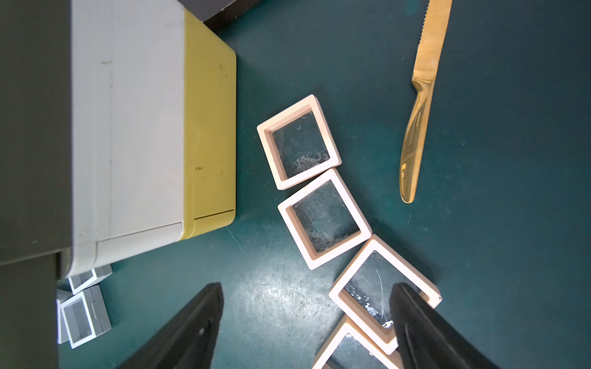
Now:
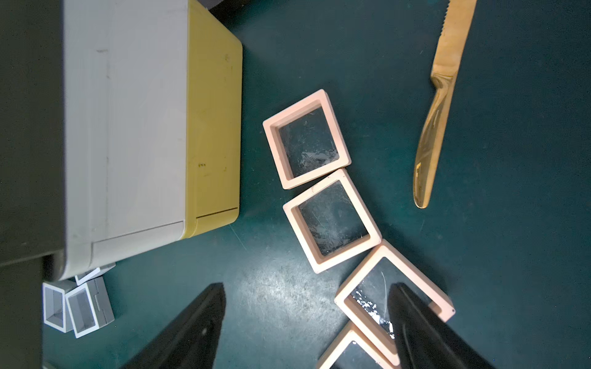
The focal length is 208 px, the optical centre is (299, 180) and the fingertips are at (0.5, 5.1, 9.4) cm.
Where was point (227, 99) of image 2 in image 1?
[222, 106]
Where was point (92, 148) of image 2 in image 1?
[97, 152]
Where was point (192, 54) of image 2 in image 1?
[188, 64]
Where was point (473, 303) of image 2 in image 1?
[459, 291]
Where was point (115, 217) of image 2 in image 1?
[118, 218]
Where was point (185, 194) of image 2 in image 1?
[183, 196]
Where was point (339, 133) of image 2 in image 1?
[329, 135]
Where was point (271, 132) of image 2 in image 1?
[265, 135]
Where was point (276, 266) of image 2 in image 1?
[272, 265]
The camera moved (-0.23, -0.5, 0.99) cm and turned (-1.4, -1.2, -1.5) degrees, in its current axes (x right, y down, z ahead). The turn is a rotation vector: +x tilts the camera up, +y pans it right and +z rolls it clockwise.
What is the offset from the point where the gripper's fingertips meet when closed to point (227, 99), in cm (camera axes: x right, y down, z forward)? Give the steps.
Match in image 1: (222, 106)
Lens distortion: small
With the camera's turn undone = (222, 106) rotated by (1.4, 1.2, 1.5) degrees = (228, 99)
Disparity in x = 228 - 227 = 1 px, too small to triangulate
Depth ≈ 20.9 cm
Right of the camera ≈ -7.3 cm
Down from the camera ≈ -7.6 cm
From the fingertips = (right, down, depth) - fingertips = (-7.3, -7.6, 20.9) - (0.5, 5.1, 9.4) = (-7.8, -12.7, 11.5) cm
Between the fingers? no
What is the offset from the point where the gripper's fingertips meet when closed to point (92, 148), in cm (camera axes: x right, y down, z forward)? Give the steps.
Match in image 1: (97, 152)
Lens distortion: small
With the camera's turn undone = (97, 152) rotated by (1.4, 1.2, 1.5) degrees = (105, 142)
Disparity in x = 105 - 92 = 13 px
Pixels from centre = 105 - 299 = -194 px
Depth = (focal length × move right - pixels from centre × move ahead) / disparity = (208 × (-0.23) - (-194) × 0.99) / 13 = (-47.84 - (-192.06)) / 13 = 144.22 / 13 = 11.1 cm
Right of the camera = (x - centre x) × depth / focal length = (92 - 299) × 11.1 / 208 = -11.0 cm
Down from the camera = (y - centre y) × depth / focal length = (148 - 180) × 11.1 / 208 = -1.7 cm
From the fingertips = (right, down, depth) - fingertips = (-11.0, -1.7, 11.1) - (0.5, 5.1, 9.4) = (-11.5, -6.8, 1.7) cm
Between the fingers? no
